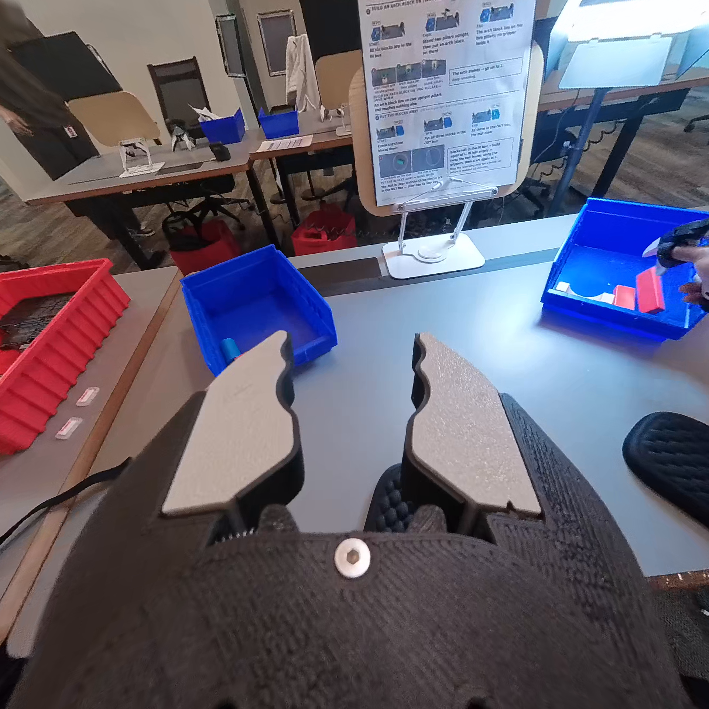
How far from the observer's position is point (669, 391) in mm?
446

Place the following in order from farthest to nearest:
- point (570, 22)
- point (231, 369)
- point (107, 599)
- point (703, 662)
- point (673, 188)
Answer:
point (673, 188)
point (703, 662)
point (570, 22)
point (231, 369)
point (107, 599)

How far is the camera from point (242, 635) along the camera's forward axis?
42 mm

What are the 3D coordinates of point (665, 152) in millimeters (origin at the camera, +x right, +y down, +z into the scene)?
(2818, -1826, 2691)

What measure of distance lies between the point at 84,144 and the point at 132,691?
3.267 m

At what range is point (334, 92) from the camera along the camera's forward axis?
1524 millimetres

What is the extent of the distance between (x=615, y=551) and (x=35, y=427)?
71.1 cm

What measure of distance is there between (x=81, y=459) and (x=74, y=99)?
1.948 m

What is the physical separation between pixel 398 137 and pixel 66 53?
67.98 inches

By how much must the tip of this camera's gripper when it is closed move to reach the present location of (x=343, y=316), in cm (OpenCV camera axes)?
(-2.3, -7.3, 49.5)

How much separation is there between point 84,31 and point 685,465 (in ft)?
18.150

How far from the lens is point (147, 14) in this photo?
3.082 metres

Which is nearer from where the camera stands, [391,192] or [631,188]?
[391,192]

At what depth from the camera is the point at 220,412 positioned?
3.29 inches

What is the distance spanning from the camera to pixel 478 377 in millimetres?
98

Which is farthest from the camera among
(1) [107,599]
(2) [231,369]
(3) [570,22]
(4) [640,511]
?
(3) [570,22]

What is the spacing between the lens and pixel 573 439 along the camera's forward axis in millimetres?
416

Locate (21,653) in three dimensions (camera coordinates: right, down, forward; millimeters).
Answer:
(-371, 333, 331)

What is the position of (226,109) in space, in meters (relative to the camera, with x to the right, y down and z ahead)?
(-1.584, -3.032, 3.681)

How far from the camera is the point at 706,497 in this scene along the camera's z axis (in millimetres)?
337

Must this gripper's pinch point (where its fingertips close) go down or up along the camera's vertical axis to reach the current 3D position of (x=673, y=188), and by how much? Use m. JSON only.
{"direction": "up", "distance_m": 1.263}

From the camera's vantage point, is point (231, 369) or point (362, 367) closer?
point (231, 369)

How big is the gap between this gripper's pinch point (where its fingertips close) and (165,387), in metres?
0.556

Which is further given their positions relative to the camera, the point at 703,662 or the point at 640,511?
the point at 703,662

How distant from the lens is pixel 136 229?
2.799 metres

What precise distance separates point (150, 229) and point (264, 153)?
6.707 feet

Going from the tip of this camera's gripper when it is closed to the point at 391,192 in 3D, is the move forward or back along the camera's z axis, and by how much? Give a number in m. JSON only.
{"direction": "forward", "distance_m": 0.446}
